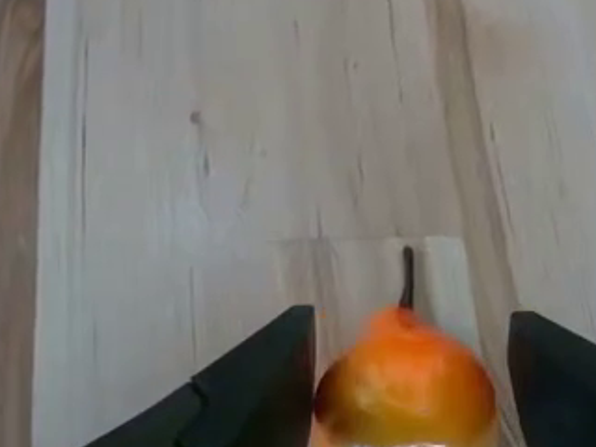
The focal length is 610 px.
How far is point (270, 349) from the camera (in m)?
0.088
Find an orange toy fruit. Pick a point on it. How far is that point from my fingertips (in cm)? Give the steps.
Where the fingertips would meet: pixel (415, 347), depth ≈ 11.0 cm
Orange toy fruit: pixel (408, 414), depth ≈ 9.3 cm
Ahead = object depth − fingertip depth = 9.3 − 11.0 = -1.7 cm
Right of the fingertips ≈ -0.3 cm
Down from the fingertips ≈ 0.7 cm
Distance = √(ahead² + right² + down²) = √((-1.7)² + (-0.3)² + 0.7²) = 1.9 cm
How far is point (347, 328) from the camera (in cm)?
12.3
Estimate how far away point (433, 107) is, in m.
0.144
